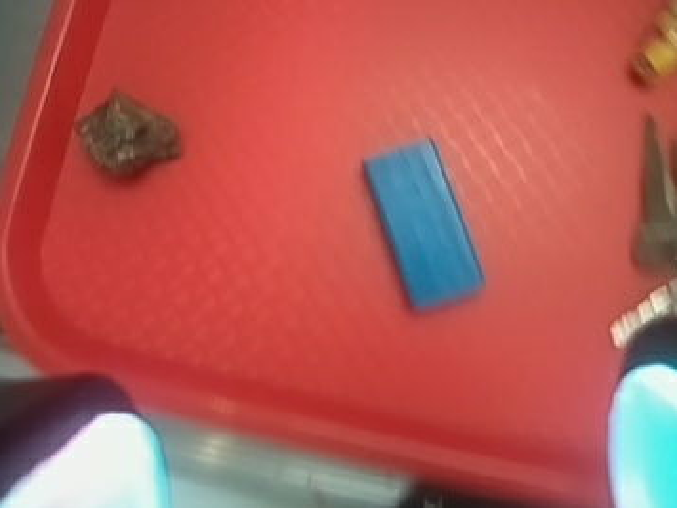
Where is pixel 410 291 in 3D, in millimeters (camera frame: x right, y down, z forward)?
(27, 14, 237)

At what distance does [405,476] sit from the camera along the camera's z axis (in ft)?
0.798

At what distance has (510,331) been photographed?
24.8 cm

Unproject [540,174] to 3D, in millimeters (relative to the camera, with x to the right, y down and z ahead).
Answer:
(82, -32, 250)

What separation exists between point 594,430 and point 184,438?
161 millimetres

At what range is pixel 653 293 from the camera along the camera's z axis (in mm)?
242

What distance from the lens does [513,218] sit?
0.250 metres

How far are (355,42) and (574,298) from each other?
14.0 centimetres

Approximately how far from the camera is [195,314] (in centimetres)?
26.2

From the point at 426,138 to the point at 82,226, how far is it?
0.483 feet

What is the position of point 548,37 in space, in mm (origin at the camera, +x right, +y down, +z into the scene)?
(88, -91, 254)

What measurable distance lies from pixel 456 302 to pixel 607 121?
98mm

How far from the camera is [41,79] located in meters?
0.261

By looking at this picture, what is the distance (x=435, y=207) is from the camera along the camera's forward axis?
0.771ft

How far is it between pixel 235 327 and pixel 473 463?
10.6 cm

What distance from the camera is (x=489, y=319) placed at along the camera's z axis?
0.249 meters

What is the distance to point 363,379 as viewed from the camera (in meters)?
0.253

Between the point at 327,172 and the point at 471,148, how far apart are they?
61mm
